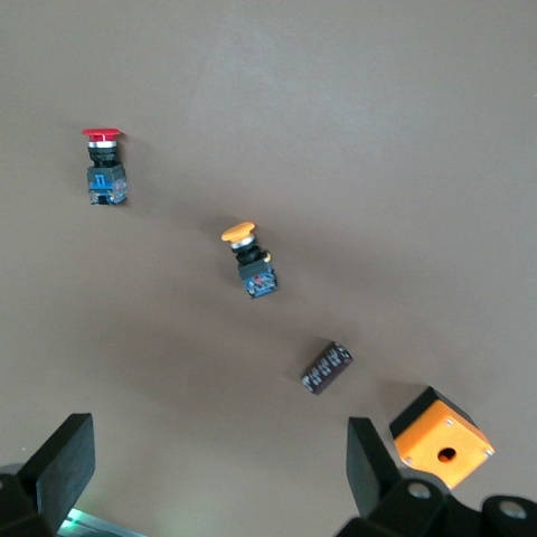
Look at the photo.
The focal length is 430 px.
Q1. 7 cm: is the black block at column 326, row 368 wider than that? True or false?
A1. False

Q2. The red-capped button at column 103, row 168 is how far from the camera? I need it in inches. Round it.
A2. Around 18 in

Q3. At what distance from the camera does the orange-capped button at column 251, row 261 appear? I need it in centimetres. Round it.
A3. Around 48 cm

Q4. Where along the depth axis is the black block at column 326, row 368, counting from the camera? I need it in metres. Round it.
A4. Around 0.51 m

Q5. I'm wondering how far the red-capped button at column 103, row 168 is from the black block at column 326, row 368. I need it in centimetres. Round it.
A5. Around 33 cm

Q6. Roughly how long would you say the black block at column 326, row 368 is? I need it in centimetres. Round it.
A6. Around 7 cm

